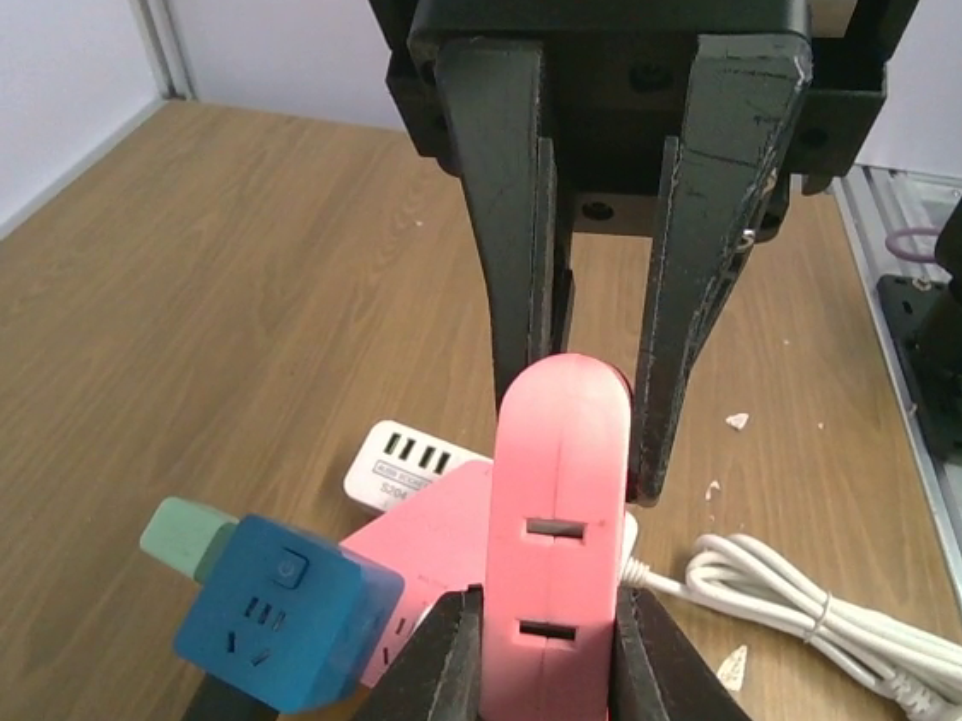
**Question:** Work out how far the pink adapter at (x=564, y=421) is from the camera's viewpoint. Answer in mm. Number only.
**Answer:** 83

**Question:** How wide should I open the fingers to get around the blue cube socket, in mm? Number only.
**Answer:** 74

**Question:** So how far away from us is the blue cube socket in this picture, in mm? Number only.
**Answer:** 255

**Question:** In the actual world, the blue cube socket at (x=286, y=621) is how far from the pink adapter at (x=564, y=421), in mm? Number only.
**Answer:** 216

